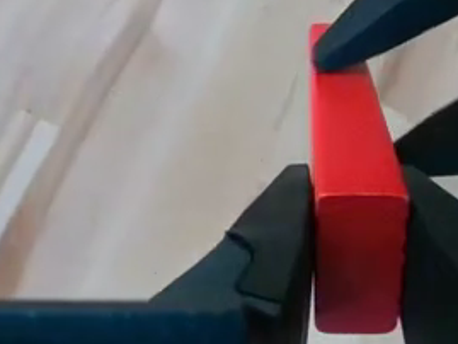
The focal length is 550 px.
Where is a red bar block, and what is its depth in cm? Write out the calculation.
Pixel: (360, 193)
Edges: (316, 200), (408, 198)
Apparent size = sqrt((408 - 316)^2 + (200 - 198)^2) = 92 px
Actual size: about 1.4 cm
Depth = focal length * actual size / apparent size = 550 * 1.4 / 92 = 8.4 cm
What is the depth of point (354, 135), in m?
0.098
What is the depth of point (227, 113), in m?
0.272
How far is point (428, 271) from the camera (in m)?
0.075
